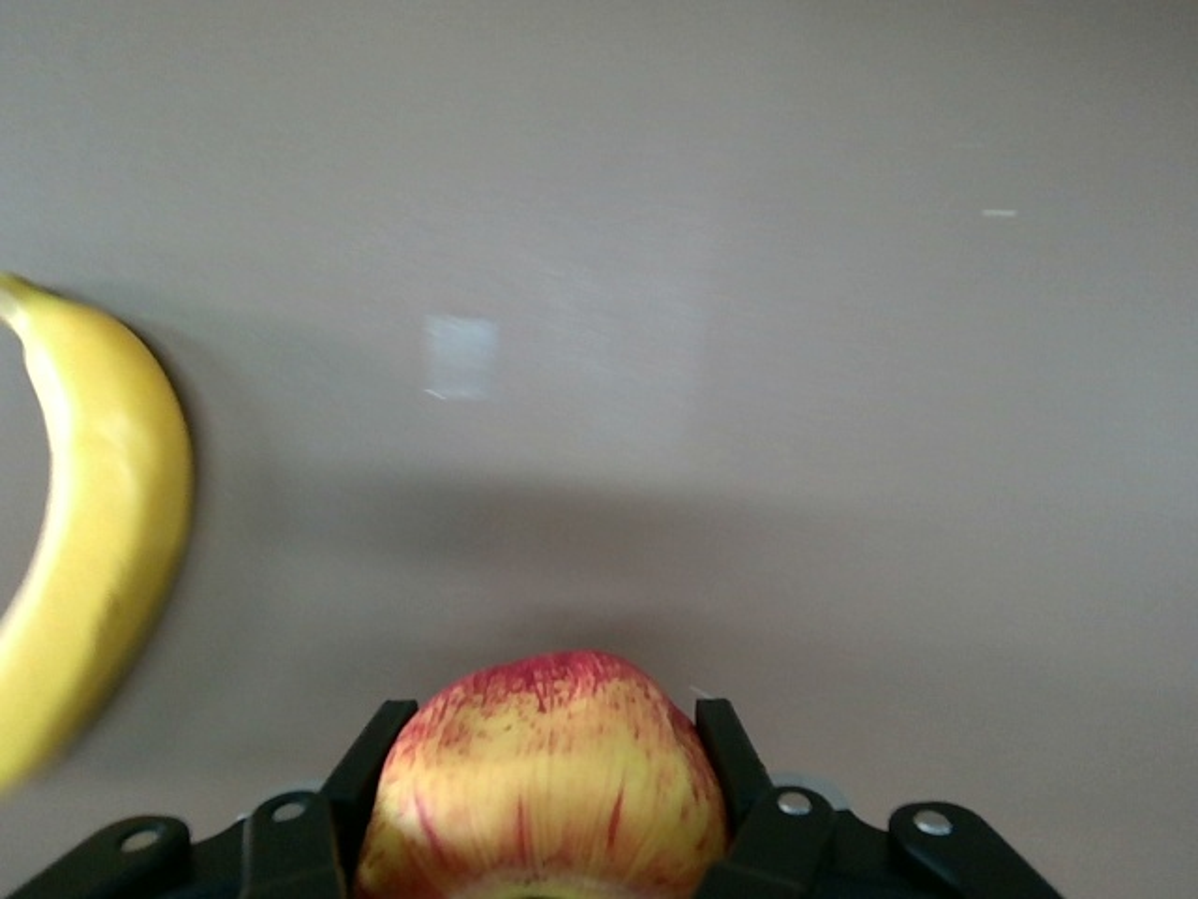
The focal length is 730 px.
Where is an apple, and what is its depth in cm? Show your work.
Pixel: (551, 778)
Opposite edges: (380, 775), (714, 775)
Apparent size = 714 − 380 = 334 px
Real size ≈ 5.6 cm
Depth = focal length × real size / apparent size = 730 × 5.6 / 334 = 12.2 cm
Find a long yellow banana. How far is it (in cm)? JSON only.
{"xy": [77, 622], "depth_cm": 24.0}
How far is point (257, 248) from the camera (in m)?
0.266
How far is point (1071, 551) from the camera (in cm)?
28.3
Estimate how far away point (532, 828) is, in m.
0.110
